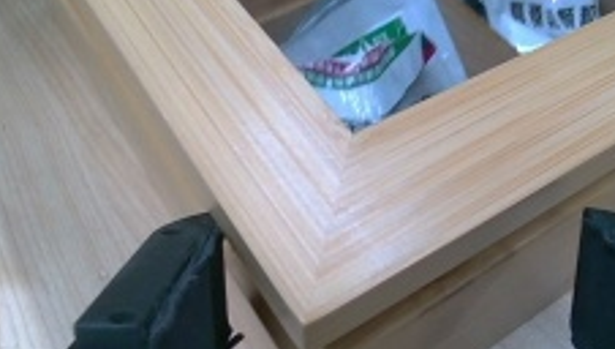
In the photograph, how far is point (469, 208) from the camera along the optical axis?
3.15 inches

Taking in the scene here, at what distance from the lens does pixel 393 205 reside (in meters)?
0.08

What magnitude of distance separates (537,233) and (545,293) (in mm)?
75

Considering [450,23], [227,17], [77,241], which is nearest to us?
[227,17]

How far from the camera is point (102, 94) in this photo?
0.24m

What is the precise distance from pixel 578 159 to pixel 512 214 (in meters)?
0.01

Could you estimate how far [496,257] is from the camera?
9.2 centimetres

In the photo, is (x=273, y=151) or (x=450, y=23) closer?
(x=273, y=151)

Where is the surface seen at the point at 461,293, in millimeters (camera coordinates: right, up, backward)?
(25, -19, -92)

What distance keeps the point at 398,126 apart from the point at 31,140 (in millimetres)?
182

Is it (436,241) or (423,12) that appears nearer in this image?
(436,241)

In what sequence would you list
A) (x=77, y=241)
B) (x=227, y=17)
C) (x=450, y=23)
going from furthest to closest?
(x=77, y=241)
(x=450, y=23)
(x=227, y=17)

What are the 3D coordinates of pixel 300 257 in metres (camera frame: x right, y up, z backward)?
(-0.001, -0.011, -0.077)

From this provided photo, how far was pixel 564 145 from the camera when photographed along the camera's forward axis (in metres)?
0.09

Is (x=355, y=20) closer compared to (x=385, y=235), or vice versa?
(x=385, y=235)

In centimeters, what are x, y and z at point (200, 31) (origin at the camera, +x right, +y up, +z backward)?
(-1.8, 2.4, -10.1)

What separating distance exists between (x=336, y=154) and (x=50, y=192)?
160 mm

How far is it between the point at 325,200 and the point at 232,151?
16mm

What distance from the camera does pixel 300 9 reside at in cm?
14.6

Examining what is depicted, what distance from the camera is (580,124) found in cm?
8.8

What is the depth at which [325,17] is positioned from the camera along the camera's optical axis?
0.480 ft

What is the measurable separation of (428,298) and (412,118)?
27 millimetres

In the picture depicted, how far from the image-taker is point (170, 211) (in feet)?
0.67
